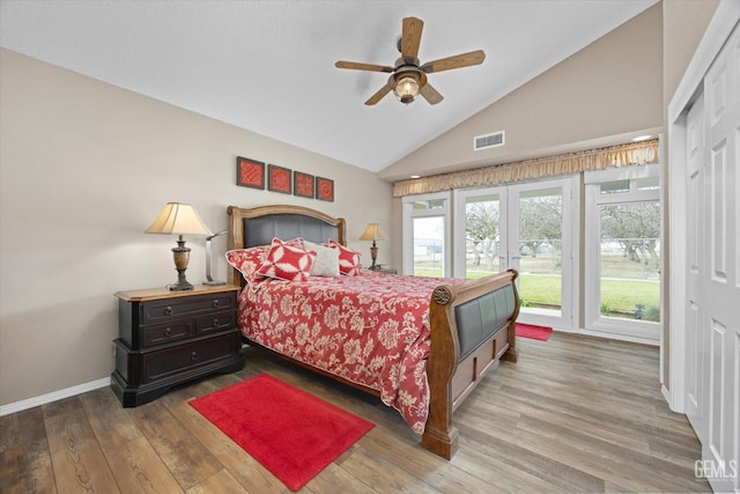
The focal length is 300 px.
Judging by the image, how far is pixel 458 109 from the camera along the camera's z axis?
4.06 metres

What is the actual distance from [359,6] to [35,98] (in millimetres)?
2503

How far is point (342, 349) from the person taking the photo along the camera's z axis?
2098 millimetres

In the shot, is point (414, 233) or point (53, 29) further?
point (414, 233)

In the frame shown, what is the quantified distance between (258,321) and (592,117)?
4228 millimetres

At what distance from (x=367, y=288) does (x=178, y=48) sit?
242 centimetres

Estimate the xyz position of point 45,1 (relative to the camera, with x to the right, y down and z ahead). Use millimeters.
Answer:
(-2033, -1536, 1853)

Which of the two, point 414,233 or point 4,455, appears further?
point 414,233

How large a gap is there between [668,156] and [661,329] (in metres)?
1.27

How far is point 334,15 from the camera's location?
244 centimetres

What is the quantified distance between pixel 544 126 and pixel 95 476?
4925mm

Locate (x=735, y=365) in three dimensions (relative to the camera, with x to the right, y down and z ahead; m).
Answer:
(1.43, 0.46, 1.16)

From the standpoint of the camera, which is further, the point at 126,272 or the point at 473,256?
the point at 473,256

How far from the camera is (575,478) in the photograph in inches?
56.0

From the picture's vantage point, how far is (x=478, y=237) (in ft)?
15.6

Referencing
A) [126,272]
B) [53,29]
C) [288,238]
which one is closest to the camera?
[53,29]

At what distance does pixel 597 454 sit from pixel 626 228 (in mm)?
3180

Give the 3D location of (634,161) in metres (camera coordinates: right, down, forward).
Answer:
(3.07, -0.99, 3.43)

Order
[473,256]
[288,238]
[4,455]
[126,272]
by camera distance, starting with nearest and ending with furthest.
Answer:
[4,455] → [126,272] → [288,238] → [473,256]

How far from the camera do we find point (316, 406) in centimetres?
206

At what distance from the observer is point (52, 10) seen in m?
1.90

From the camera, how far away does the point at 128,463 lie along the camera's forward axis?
60.5 inches

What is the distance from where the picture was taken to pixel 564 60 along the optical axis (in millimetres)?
3541
